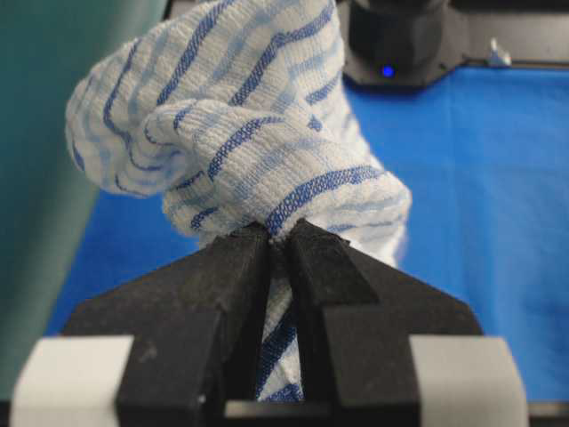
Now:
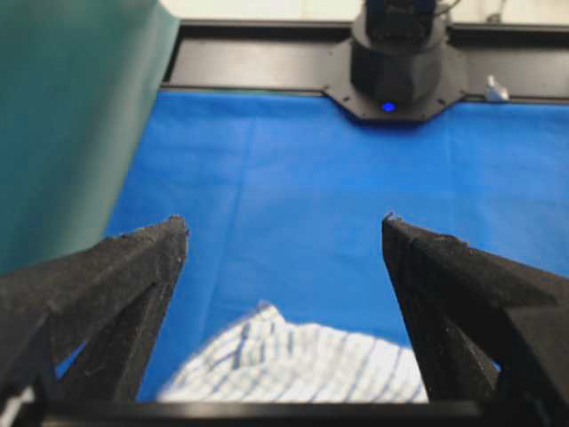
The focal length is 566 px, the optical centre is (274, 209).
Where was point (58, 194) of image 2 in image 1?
[49, 160]
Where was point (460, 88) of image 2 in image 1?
[462, 52]
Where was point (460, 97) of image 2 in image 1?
[461, 61]
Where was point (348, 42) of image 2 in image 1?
[347, 3]
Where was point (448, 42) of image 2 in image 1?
[450, 4]
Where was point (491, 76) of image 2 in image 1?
[493, 40]
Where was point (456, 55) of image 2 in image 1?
[458, 18]
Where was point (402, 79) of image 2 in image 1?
[402, 43]
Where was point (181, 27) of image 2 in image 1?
out of view
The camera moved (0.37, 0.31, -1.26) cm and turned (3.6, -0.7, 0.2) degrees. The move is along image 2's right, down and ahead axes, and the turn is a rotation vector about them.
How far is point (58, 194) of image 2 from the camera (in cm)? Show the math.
In image 1: (49, 160)
Lens distortion: small
With the camera's turn undone = (49, 160) rotated by (-3.6, 0.7, -0.2) degrees = (58, 197)
Disparity in y = 197 − 194 = 3 px, too small to triangulate
Depth by eye ≈ 64.5 cm
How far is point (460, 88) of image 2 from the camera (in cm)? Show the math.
In image 1: (462, 52)
Lens distortion: small
With the camera's turn undone = (462, 52) rotated by (-3.6, 0.7, -0.2) degrees = (466, 88)
Disparity in x = 466 − 460 = 6 px, too small to triangulate
Depth by eye ≈ 83.5 cm
